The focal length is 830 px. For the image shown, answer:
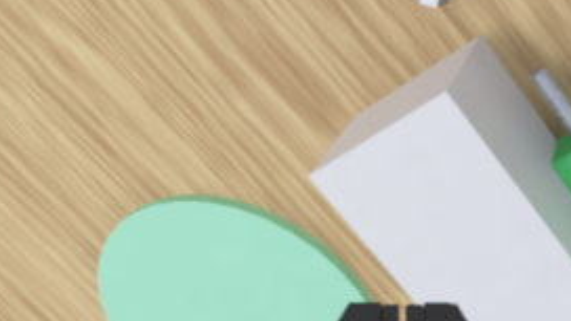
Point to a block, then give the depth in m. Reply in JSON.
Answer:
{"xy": [530, 277], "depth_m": 0.183}

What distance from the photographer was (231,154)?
243 millimetres

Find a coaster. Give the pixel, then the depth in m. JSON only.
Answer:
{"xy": [221, 305], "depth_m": 0.272}

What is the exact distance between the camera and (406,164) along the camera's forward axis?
0.596ft

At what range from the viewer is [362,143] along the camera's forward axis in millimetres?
184

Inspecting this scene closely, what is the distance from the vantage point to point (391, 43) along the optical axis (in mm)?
204

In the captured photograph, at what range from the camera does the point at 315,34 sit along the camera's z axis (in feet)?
0.69

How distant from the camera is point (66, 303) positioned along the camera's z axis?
1.022 ft

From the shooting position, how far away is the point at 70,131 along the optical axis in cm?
26.5

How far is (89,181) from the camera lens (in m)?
0.27
